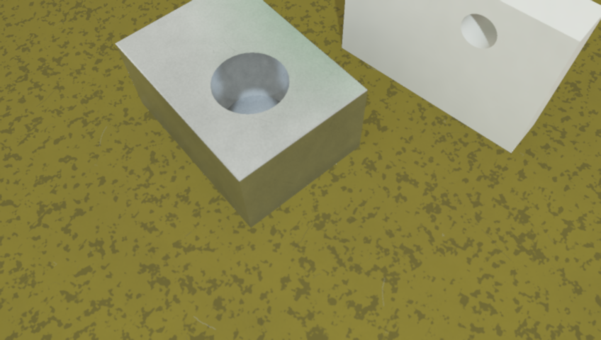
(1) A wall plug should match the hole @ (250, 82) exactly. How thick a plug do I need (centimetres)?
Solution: Roughly 3.4 centimeters
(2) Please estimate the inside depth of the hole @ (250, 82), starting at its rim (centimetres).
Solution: Roughly 3.0 centimeters
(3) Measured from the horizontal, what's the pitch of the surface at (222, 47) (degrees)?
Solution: Roughly 0 degrees
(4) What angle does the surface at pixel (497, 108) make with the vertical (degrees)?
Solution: Roughly 0 degrees
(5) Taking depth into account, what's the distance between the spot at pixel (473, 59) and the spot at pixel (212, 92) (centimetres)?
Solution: Roughly 11.4 centimeters
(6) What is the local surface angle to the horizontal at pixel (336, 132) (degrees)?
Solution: Roughly 90 degrees
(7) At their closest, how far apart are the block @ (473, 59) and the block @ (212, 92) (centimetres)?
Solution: Roughly 3.7 centimeters
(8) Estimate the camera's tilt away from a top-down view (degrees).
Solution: Roughly 30 degrees
